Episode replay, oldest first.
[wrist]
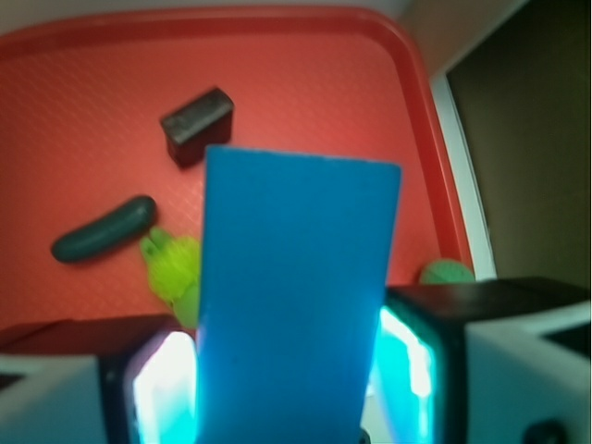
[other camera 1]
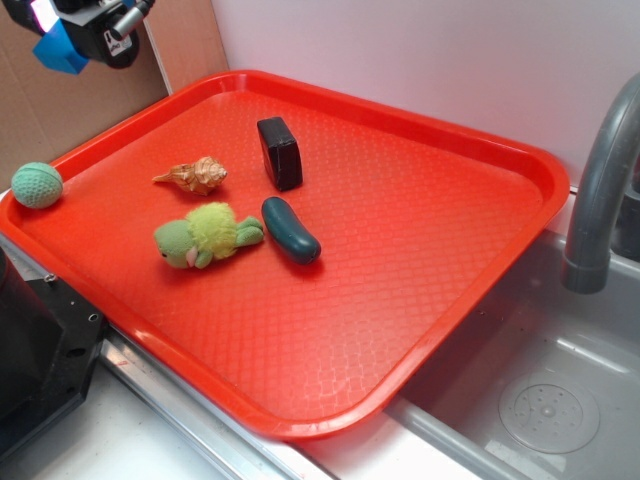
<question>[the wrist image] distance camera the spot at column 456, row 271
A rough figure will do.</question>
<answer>24 cm or so.</answer>
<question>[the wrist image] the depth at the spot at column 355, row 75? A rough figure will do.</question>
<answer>Around 28 cm.</answer>
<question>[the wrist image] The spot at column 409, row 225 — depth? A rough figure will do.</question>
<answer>The camera is 27 cm from the spot at column 409, row 225.</answer>
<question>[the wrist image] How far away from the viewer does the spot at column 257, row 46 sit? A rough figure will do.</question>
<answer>About 27 cm from the camera.</answer>
